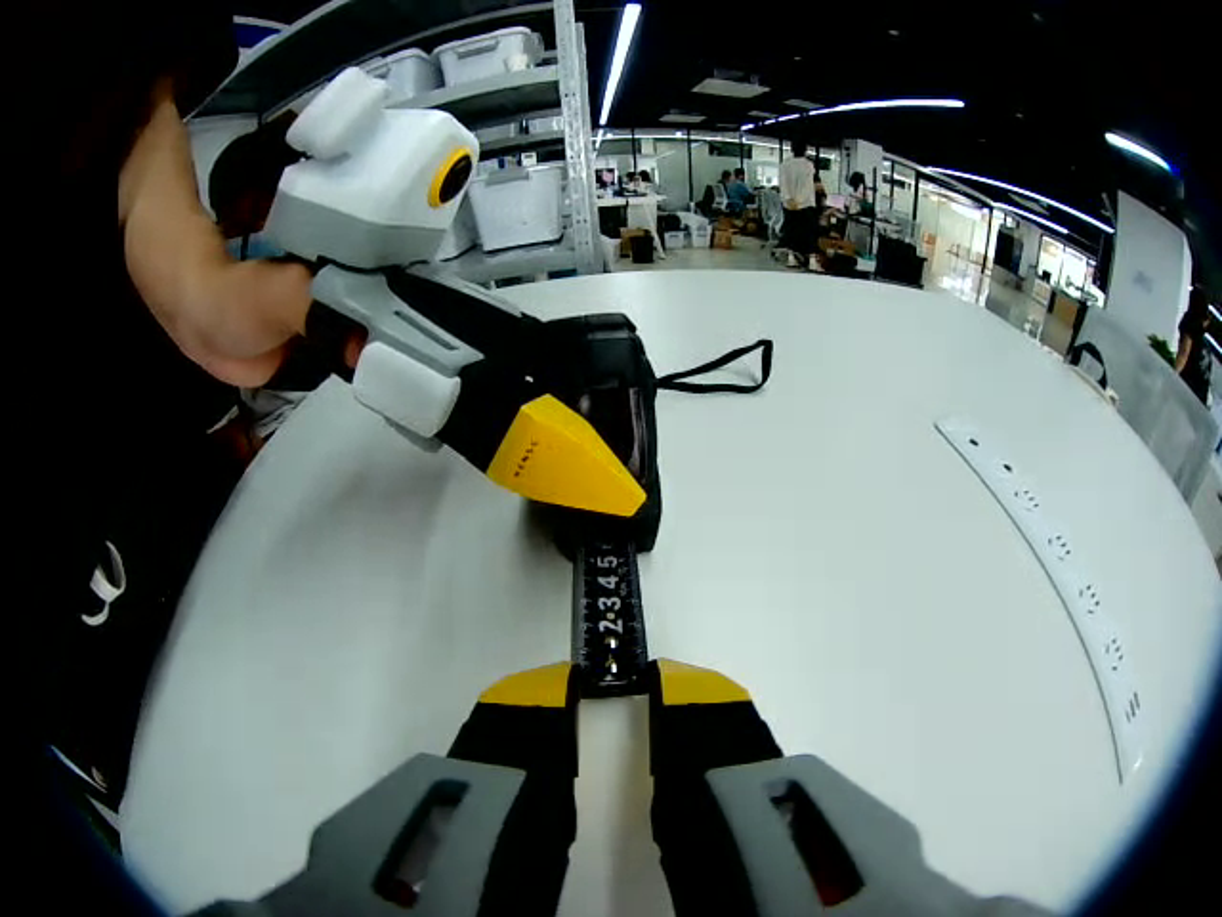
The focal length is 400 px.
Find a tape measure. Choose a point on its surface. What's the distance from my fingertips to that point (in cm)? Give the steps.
Where the fingertips would meet: pixel (629, 655), depth ≈ 12.5 cm
Tape measure: pixel (608, 619), depth ≈ 12.5 cm
Ahead = object depth - fingertip depth = 12.5 - 12.5 = 0.0 cm
Right of the fingertips ≈ -0.7 cm
Down from the fingertips ≈ -1.3 cm
Total distance = sqrt(ahead^2 + right^2 + down^2) = sqrt(0.0^2 + (-0.7)^2 + (-1.3)^2) = 1.5 cm
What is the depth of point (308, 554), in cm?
17.2
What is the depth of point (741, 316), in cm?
38.6
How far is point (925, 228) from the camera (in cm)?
340.5
